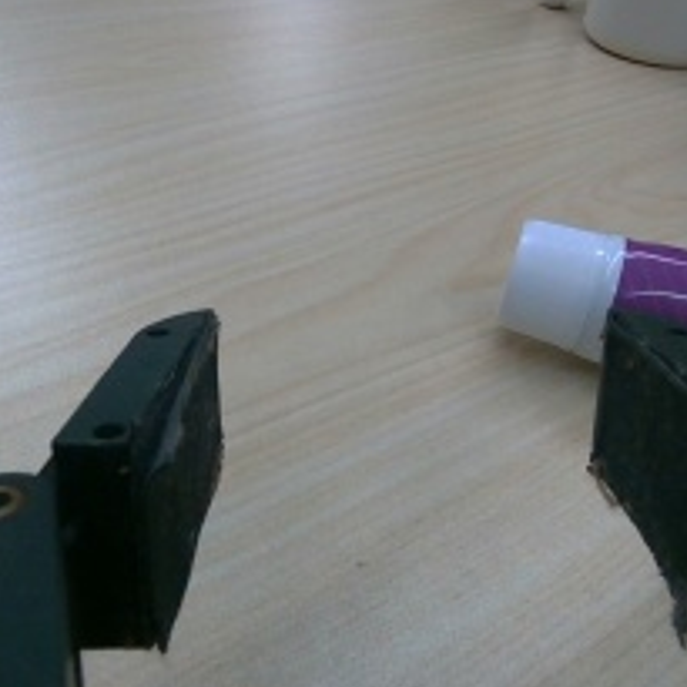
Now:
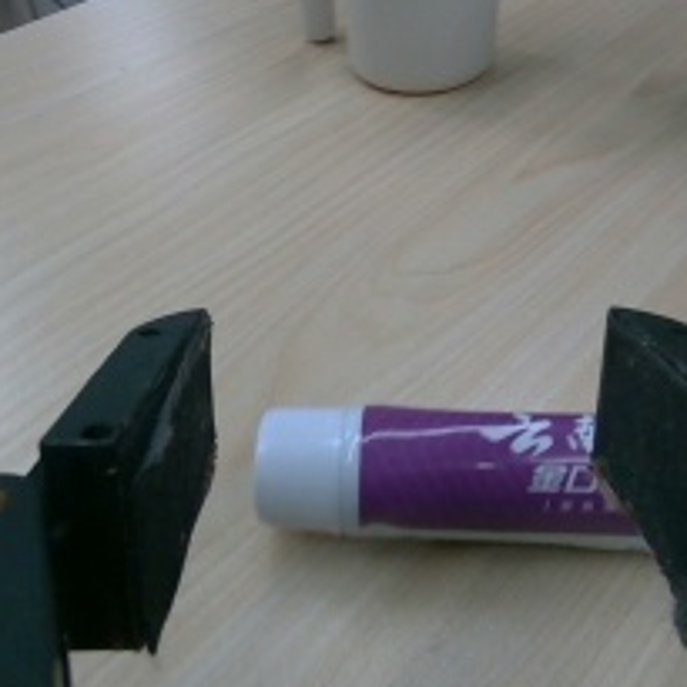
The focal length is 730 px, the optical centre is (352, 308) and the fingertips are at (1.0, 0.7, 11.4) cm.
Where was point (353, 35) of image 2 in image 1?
[595, 3]
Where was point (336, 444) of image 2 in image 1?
[598, 254]
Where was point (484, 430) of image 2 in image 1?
out of view
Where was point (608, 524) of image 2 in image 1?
out of view
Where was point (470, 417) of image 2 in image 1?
out of view
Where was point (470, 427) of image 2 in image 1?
out of view
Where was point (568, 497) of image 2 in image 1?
out of view
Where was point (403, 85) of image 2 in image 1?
[635, 53]
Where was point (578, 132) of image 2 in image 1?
out of view
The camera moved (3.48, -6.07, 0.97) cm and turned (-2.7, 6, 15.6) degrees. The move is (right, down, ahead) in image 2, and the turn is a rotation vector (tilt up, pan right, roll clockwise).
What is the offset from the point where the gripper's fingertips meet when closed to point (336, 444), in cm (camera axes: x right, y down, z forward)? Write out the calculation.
Same point in image 1: (598, 254)
Lens distortion: small
With the camera's turn undone = (598, 254) rotated by (2.7, -6, -15.6) degrees = (490, 169)
Parallax in y = 169 − 444 = -275 px
Pixels from centre = 169 − 308 = -139 px
Depth = (focal length × move down − pixels from centre × move ahead) ÷ parallax = (730 × (-6.07) − (-139) × 0.97) ÷ (-275) = (-4431.1 − (-134.83)) ÷ (-275) = -4296.27 ÷ (-275) = 15.6 cm
Right of the camera = (x − centre x) × depth ÷ focal length = (336 − 352) × 15.6 ÷ 730 = -0.3 cm
Down from the camera = (y − centre y) × depth ÷ focal length = (444 − 308) × 15.6 ÷ 730 = 2.9 cm
Offset = (right, down, depth) − fingertips = (-0.3, 2.9, 15.6) − (1.0, 0.7, 11.4) = (-1.3, 2.2, 4.2) cm
Between the fingers? no
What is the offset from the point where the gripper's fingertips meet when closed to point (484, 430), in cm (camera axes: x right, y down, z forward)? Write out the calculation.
Same point in image 1: out of view, so can't triangulate
Estimated depth ≈ 15.3 cm
Right of the camera = (x − centre x) × depth ÷ focal length = (484 − 352) × 15.3 ÷ 730 = 2.8 cm
Down from the camera = (y − centre y) × depth ÷ focal length = (430 − 308) × 15.3 ÷ 730 = 2.6 cm
Offset = (right, down, depth) − fingertips = (2.8, 2.6, 15.3) − (1.0, 0.7, 11.4) = (1.8, 1.9, 3.9) cm
Between the fingers? no
